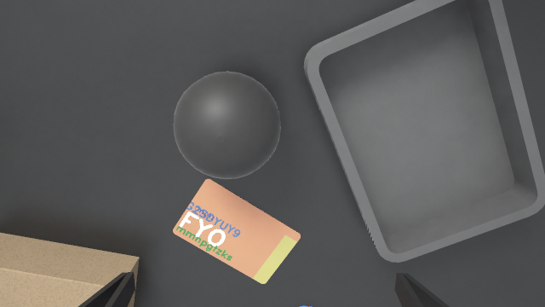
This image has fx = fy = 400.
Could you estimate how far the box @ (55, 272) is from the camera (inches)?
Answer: ~11.0 inches
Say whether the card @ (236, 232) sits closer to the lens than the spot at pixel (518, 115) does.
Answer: Nope
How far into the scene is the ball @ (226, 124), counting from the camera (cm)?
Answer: ~21.8 centimeters
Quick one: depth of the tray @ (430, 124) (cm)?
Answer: ~28.1 centimeters
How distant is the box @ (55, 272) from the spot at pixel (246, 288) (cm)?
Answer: ~14.1 centimeters
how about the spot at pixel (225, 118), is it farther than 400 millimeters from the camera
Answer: Nope
